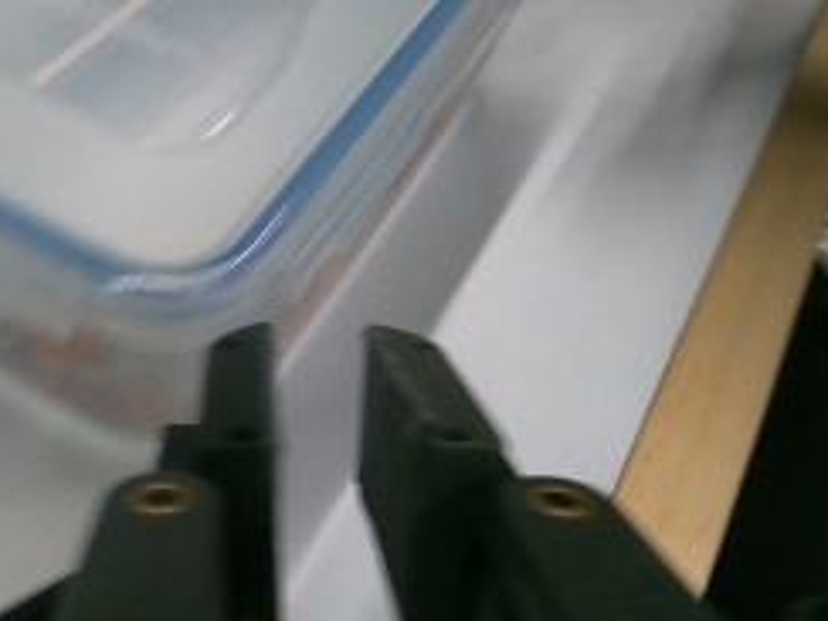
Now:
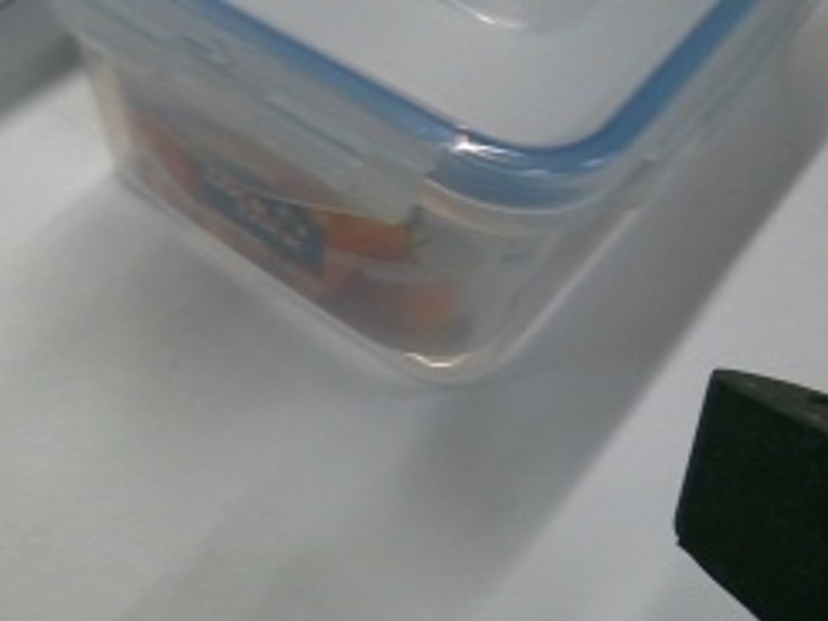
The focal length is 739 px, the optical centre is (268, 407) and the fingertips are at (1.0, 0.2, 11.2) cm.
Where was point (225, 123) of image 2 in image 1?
out of view
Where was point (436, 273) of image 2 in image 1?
[131, 371]
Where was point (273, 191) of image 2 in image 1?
out of view
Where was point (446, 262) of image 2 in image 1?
[135, 363]
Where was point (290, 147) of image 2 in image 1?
out of view
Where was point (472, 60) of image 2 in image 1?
[123, 178]
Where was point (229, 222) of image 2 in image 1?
out of view
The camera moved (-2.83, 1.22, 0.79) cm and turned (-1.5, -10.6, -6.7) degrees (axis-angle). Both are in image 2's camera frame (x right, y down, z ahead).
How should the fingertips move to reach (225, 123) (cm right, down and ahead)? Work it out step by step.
Same point in image 1: out of view, so can't triangulate
Depth ≈ 13.2 cm
Right of the camera = (x - centre x) × depth / focal length = (225 - 268) × 13.2 / 739 = -0.8 cm
Down from the camera = (y - centre y) × depth / focal length = (123 - 407) × 13.2 / 739 = -5.1 cm
From the fingertips = (right, down, depth) - fingertips = (-0.8, -5.1, 13.2) - (1.0, 0.2, 11.2) = (-1.8, -5.3, 2.0) cm
Would closing now pinch that exact spot? no
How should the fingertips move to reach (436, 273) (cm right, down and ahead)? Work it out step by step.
Same point in image 1: (131, 371)
Lens distortion: small
Corrected for the turn = (131, 371) rotated by (1.5, 10.6, 6.7) degrees = (275, 345)
Parallax in x = 275 - 436 = -161 px
Pixels from centre = 275 - 268 = 7 px
Depth = (focal length × move right - pixels from centre × move ahead) / parallax = (739 × (-2.83) - 7 × 0.79) / (-161) = (-2091.37 - 5.53) / (-161) = -2096.9 / (-161) = 13.0 cm
Right of the camera = (x - centre x) × depth / focal length = (436 - 268) × 13.0 / 739 = 3.0 cm
Down from the camera = (y - centre y) × depth / focal length = (273 - 407) × 13.0 / 739 = -2.4 cm
From the fingertips = (right, down, depth) - fingertips = (3.0, -2.4, 13.0) - (1.0, 0.2, 11.2) = (2.0, -2.6, 1.8) cm
Would closing now pinch that exact spot? no
